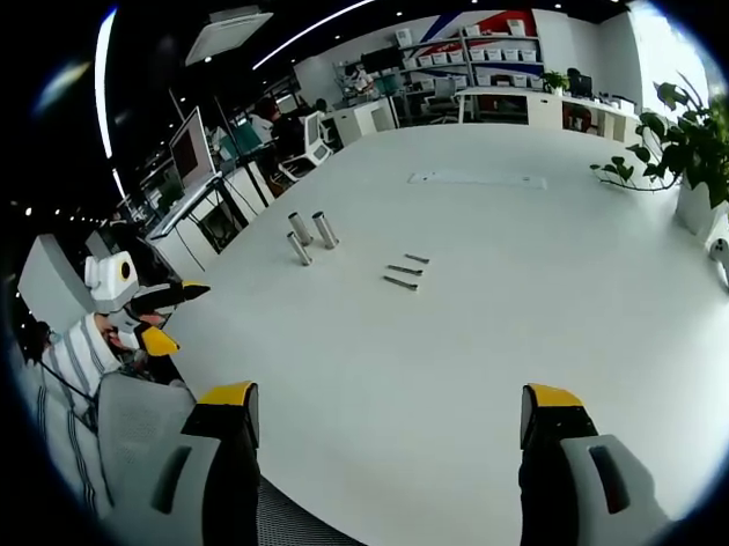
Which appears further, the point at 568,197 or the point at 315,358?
the point at 568,197

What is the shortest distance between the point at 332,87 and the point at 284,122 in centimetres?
395.2

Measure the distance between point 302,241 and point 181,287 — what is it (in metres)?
0.236

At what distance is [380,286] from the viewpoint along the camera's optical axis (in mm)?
315

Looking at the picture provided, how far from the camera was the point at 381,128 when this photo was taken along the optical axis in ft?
11.304

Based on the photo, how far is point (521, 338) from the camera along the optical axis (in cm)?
20.0

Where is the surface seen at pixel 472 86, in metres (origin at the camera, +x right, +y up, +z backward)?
(2.087, 3.777, -3.486)

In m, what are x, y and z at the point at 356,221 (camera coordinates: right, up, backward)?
(-0.014, 0.097, -0.454)

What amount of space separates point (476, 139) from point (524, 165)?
26.5 cm

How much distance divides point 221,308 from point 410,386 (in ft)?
1.221

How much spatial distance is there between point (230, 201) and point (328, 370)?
0.850m

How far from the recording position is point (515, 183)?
395mm

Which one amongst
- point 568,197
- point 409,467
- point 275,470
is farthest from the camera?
point 568,197

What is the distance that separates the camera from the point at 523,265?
0.852 feet

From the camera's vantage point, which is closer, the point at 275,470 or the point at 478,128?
the point at 275,470

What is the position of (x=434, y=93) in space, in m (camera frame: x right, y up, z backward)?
(1.361, 3.688, -3.863)

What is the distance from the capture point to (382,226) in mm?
415

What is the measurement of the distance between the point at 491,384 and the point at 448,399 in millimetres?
41

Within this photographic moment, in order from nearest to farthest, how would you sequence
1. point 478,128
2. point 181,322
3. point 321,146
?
1. point 181,322
2. point 478,128
3. point 321,146

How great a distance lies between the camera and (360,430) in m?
0.191

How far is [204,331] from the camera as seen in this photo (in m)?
0.376

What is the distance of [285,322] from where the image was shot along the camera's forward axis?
32.4cm
